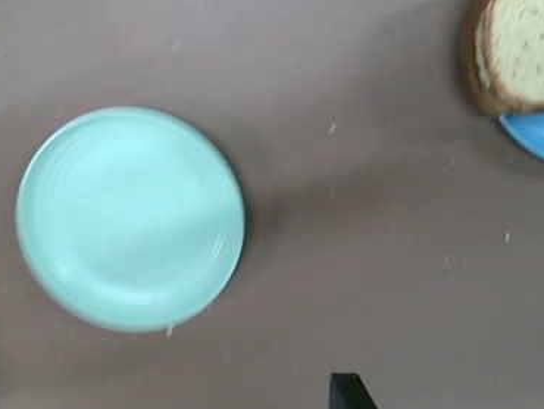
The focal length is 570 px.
Please work out how wide the plate at (128, 203) is. Use centimeters. A rough figure will do.
=> 20 cm.
What's the camera's distance to the plate at (128, 203) in centimeters? A rough figure will do.
=> 51 cm.
